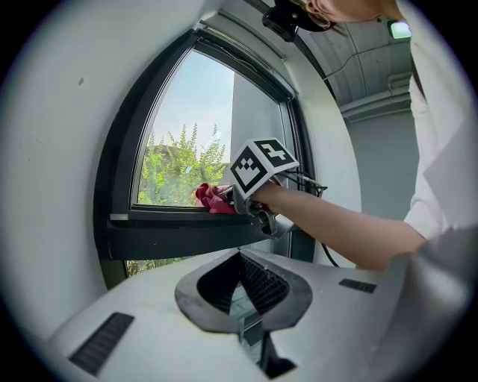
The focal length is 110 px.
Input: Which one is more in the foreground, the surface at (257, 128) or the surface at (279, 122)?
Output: the surface at (257, 128)
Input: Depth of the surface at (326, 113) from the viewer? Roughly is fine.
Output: 467 millimeters
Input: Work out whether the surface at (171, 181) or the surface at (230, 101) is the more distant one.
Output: the surface at (230, 101)
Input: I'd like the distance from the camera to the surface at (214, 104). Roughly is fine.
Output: 378 millimeters
